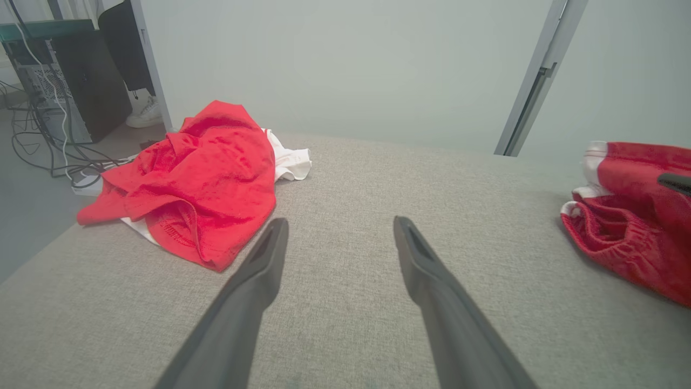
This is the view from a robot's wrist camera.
Tell me the distance between the camera and the spot at pixel <189, 134>.
A: 102.6cm
B: 17.7cm
C: 31.8cm
D: 57.1cm
C
what is distance of the spot at pixel <248, 62> to the camera
A: 24.2cm
B: 110.3cm
C: 66.5cm
D: 40.1cm
C
How far into the scene is the spot at pixel <205, 99>, counting from the camera?
A: 32.6cm
B: 48.9cm
C: 73.2cm
C
